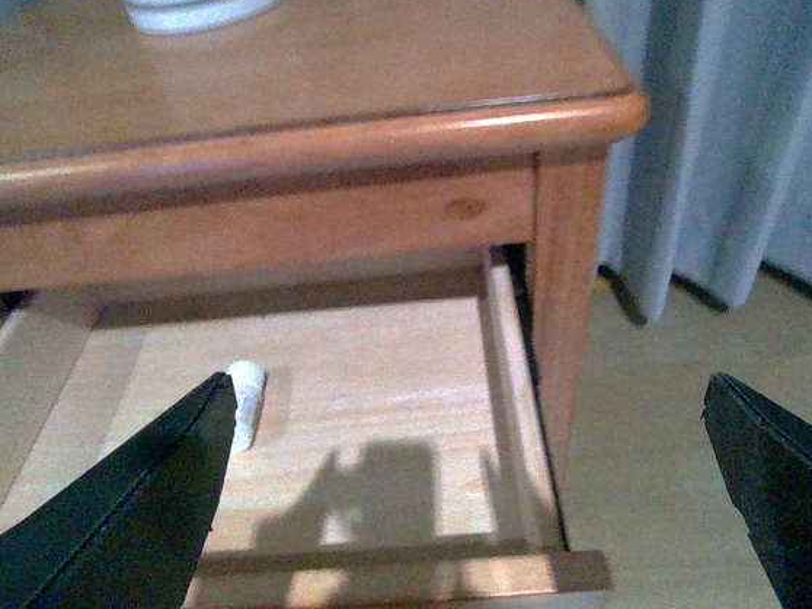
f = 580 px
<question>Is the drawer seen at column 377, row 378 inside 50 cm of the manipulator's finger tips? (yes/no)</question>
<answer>Yes.</answer>
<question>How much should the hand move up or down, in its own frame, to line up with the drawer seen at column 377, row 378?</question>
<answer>21.6 cm down.</answer>
